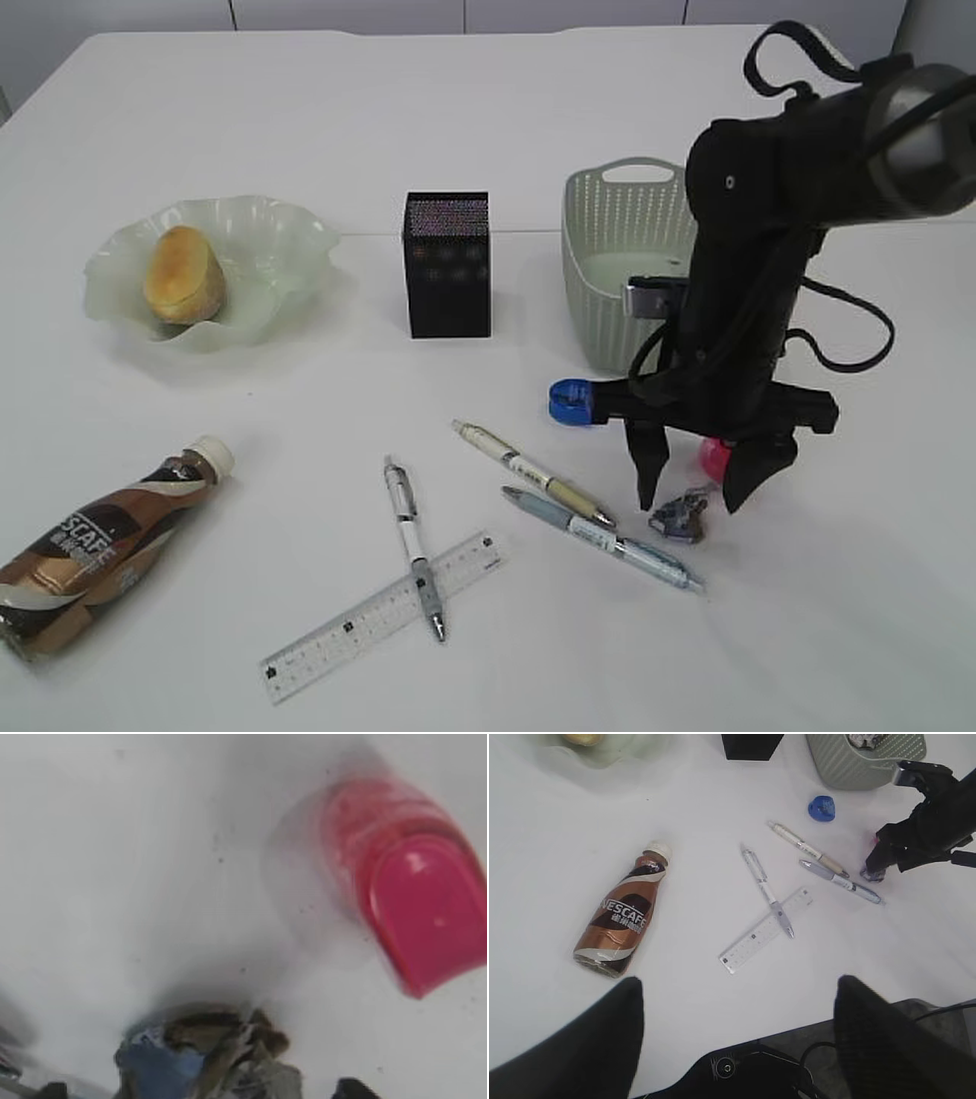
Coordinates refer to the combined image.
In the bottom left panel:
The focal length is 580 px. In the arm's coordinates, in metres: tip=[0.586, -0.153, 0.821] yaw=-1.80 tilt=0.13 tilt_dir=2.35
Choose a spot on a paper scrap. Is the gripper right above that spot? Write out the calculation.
Paper scrap: pixel (211, 1086)
Spot straight below the gripper: (197, 1097)
Offset right in the picture ≈ 0.003 m
Offset up in the picture ≈ 0.004 m
Picture right, in the arm's axes = (cos(yaw), sin(yaw)) = (cos(-1.80), sin(-1.80)) = (-0.227, -0.974)
Picture up, in the arm's axes = (-sin(yaw), cos(yaw)) = (0.974, -0.227)
Move = offset right × picture right + offset up × picture up = 0.003 × (-0.227, -0.974) + 0.004 × (0.974, -0.227) = (0.003, -0.004) m
New position = tip + move = (0.586, -0.153) + (0.003, -0.004) = (0.589, -0.157) m
Length of the move = √(0.003² + (-0.004)²) = 0.005 m
Lined up (within 0.02 m)? 0.005 < 0.02, so yes
